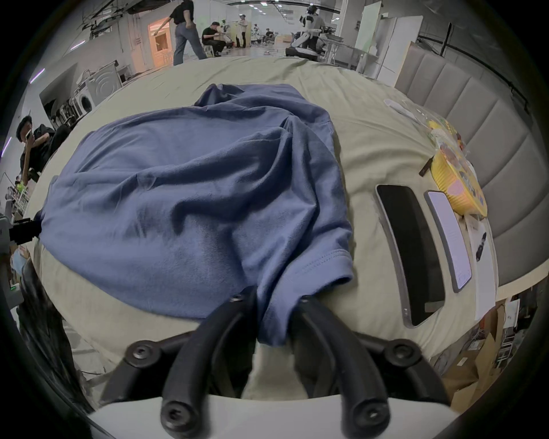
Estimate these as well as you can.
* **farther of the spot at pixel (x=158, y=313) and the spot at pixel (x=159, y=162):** the spot at pixel (x=159, y=162)
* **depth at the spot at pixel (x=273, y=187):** 15.3 cm
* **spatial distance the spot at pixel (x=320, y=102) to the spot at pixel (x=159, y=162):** 30.5 cm
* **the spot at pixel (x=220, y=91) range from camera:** 23.2 cm
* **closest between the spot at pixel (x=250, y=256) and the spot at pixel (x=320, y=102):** the spot at pixel (x=250, y=256)
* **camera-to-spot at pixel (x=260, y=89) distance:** 26.3 cm
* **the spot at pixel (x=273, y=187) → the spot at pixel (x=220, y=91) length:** 24.7 cm
